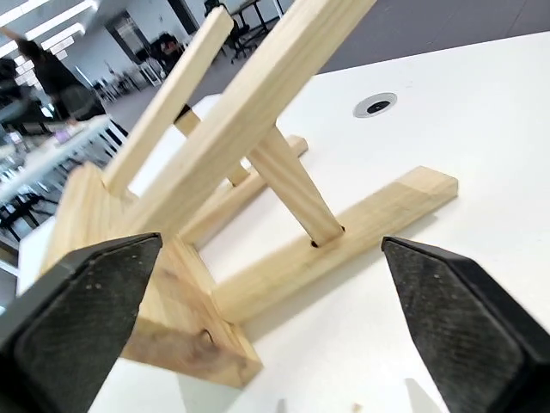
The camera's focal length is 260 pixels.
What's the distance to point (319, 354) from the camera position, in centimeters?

17.9 cm.

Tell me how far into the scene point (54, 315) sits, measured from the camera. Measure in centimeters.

5.3 cm.

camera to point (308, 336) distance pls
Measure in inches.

7.5 in.

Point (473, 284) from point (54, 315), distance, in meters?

0.091 m.

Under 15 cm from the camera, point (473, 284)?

Yes.

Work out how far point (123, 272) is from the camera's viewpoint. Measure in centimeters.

7.8 cm.

